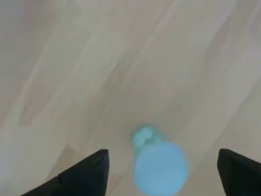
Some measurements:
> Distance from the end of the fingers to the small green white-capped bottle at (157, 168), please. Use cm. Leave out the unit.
0.9
